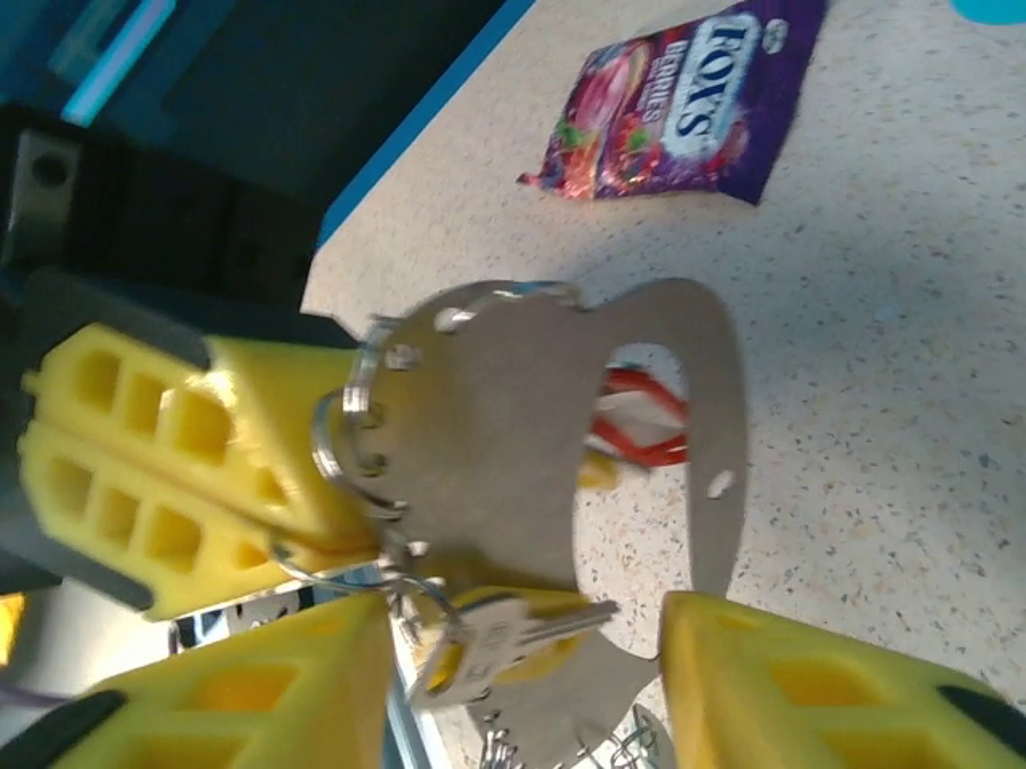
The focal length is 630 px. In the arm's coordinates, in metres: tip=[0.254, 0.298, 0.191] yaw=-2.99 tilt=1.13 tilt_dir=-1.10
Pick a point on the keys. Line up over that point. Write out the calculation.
Keys: at (521, 630)
Going straight down, the gripper lands at: (584, 643)
Offset right in the image: about -0.007 m
Offset up in the image: about 0.001 m
Image right, in the arm's axes = (cos(yaw), sin(yaw)) = (cos(-2.99), sin(-2.99)) = (-0.989, -0.151)
Image up, in the arm's axes = (-sin(yaw), cos(yaw)) = (0.151, -0.989)
Move = offset right * image right + offset up * image up = -0.007 * (-0.989, -0.151) + 0.001 * (0.151, -0.989) = (0.007, 0.000) m
Target = tip + move = (0.254, 0.298) + (0.007, 0.000) = (0.261, 0.298) m
Distance to move = sqrt(0.007^2 + 0.000^2) = 0.007 m
Already lined up (within 0.02 m)? 0.007 < 0.02, so yes
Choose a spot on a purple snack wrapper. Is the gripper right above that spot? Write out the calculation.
Purple snack wrapper: at (682, 104)
Going straight down, the gripper lands at: (584, 643)
Offset right in the image: about 0.015 m
Offset up in the image: about 0.296 m
Image right, in the arm's axes = (cos(yaw), sin(yaw)) = (cos(-2.99), sin(-2.99)) = (-0.989, -0.151)
Image up, in the arm's axes = (-sin(yaw), cos(yaw)) = (0.151, -0.989)
Move = offset right * image right + offset up * image up = 0.015 * (-0.989, -0.151) + 0.296 * (0.151, -0.989) = (0.030, -0.295) m
Target = tip + move = (0.254, 0.298) + (0.030, -0.295) = (0.284, 0.003) m
Distance to move = sqrt(0.030^2 + (-0.295)^2) = 0.297 m
Lined up (within 0.02 m)? 0.297 >= 0.02, so no
